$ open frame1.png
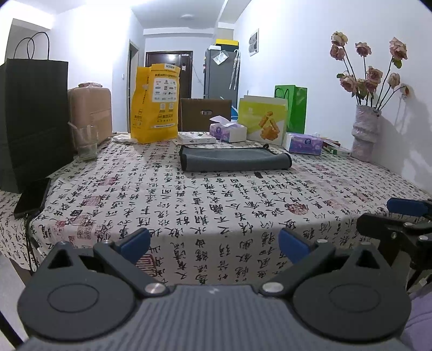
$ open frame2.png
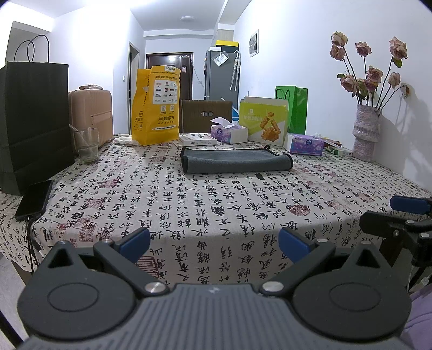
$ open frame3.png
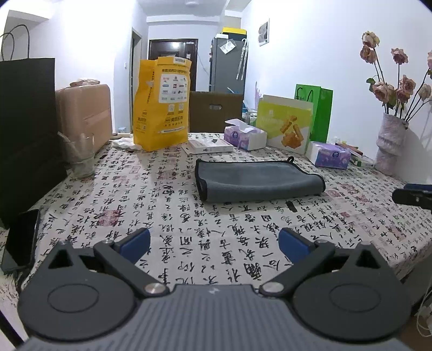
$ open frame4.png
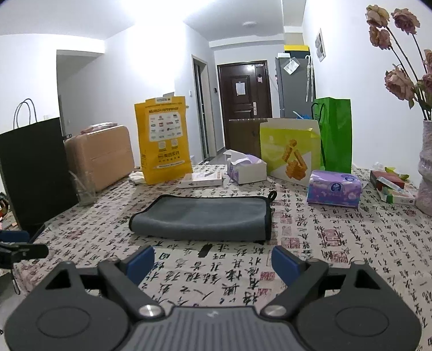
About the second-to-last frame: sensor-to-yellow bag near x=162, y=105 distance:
23.2 in
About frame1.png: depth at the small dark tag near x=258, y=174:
19.6 in
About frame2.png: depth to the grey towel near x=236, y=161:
19.6 in
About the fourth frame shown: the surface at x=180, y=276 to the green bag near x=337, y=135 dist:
23.0 in
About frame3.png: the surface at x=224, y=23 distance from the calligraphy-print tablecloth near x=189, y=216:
163.5 in
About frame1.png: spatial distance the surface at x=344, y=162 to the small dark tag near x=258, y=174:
16.8 in
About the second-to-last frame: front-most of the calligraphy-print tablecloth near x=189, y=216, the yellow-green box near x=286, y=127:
the calligraphy-print tablecloth
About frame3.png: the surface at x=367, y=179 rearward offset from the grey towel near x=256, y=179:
3.4 in
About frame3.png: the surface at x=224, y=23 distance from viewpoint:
120.9 in
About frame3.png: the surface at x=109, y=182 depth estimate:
17.3 in
